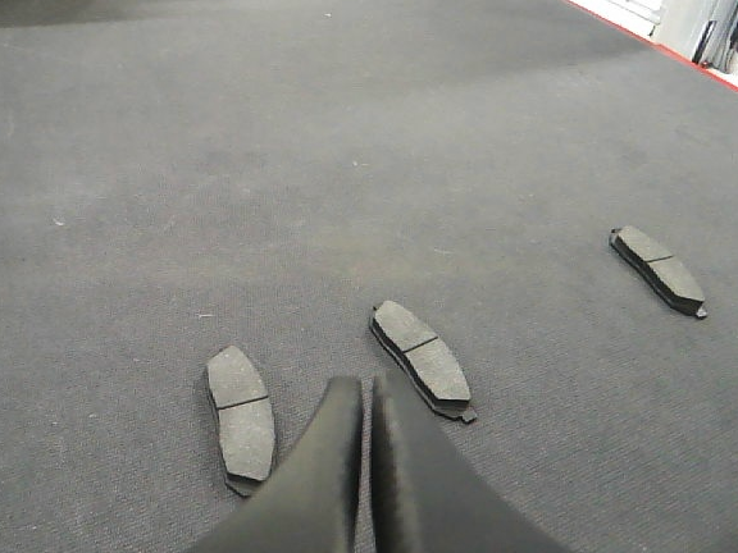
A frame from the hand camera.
Find the distance between the surface at [113, 165] and the camera.
=> around 23.4 inches
Is the surface at [249, 417] nearer the camera than the surface at [45, 67] is? (Y/N)
=> Y
For the surface at [100, 124] and the surface at [171, 316], whose distance to the camera is larger?
=> the surface at [100, 124]
With the surface at [245, 507] as zero, what's the depth of the surface at [392, 132]?
=> around 24.3 inches
How far apart are the surface at [392, 132] and the surface at [249, 417] in real space, point to point?
=> around 16.0 inches
